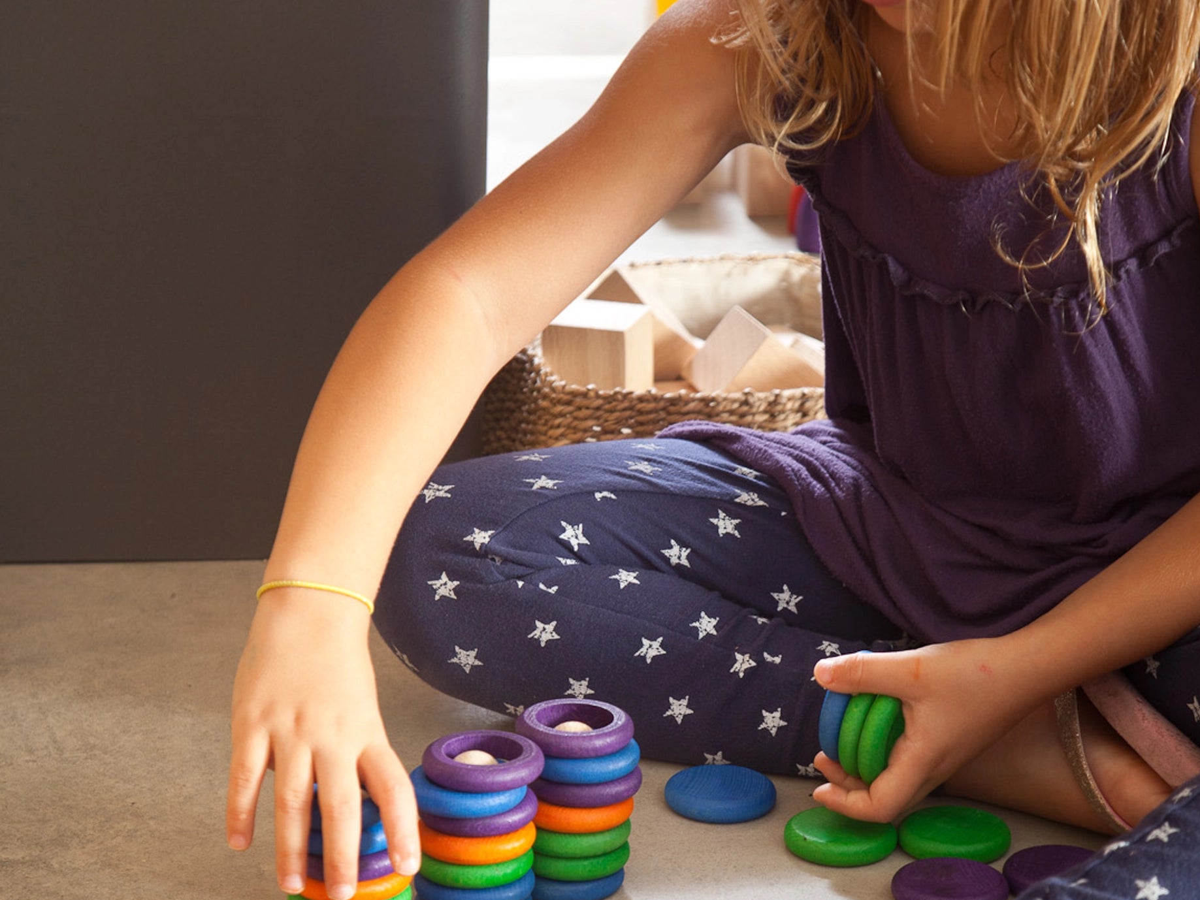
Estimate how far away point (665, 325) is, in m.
1.936
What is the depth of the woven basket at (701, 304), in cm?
172.7
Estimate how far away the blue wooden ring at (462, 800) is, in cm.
132.6
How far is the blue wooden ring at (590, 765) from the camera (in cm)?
136.2
